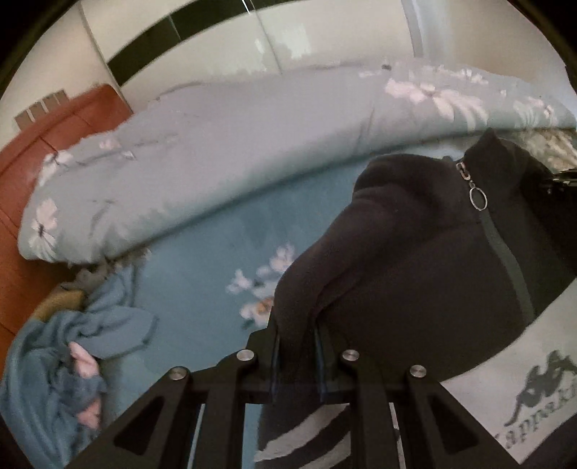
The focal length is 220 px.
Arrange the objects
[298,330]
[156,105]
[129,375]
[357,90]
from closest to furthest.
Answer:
[298,330] < [129,375] < [357,90] < [156,105]

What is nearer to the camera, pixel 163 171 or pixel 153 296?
pixel 153 296

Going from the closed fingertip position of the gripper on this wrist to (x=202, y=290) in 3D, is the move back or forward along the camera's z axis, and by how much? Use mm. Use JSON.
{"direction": "forward", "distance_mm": 113}

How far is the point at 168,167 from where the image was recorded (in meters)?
0.375

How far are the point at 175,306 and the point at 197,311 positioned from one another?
4.1 centimetres

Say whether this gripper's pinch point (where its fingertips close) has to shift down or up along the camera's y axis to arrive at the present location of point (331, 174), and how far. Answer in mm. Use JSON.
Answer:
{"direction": "up", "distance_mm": 143}

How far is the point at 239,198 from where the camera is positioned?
0.324 metres

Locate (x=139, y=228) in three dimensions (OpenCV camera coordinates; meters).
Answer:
(-0.277, -0.045, 0.335)

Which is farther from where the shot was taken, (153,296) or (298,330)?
(153,296)

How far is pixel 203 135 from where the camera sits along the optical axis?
42.5cm

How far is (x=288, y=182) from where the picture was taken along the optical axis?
312 mm

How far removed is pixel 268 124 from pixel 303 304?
0.344m

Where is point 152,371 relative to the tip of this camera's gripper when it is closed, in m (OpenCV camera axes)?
(-0.161, 0.101, 0.064)

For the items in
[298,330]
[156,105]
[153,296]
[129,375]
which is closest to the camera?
[298,330]

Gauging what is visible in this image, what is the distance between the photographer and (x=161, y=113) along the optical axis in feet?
2.012

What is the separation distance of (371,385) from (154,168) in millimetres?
520

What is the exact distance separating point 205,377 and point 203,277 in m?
0.204

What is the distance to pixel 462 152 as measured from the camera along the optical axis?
0.761 ft

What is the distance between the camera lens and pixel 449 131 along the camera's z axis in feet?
0.856

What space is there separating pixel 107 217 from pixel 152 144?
28.1 centimetres

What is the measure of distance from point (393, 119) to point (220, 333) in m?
0.364

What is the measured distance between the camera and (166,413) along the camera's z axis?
0.045 meters

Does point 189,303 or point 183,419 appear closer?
point 183,419

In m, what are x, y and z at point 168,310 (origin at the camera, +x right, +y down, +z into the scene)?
(-0.154, 0.071, 0.243)

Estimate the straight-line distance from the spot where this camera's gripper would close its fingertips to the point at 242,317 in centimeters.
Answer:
9.3

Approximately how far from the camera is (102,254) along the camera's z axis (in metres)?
0.345

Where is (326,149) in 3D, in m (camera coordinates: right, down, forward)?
(0.050, -0.147, 0.289)
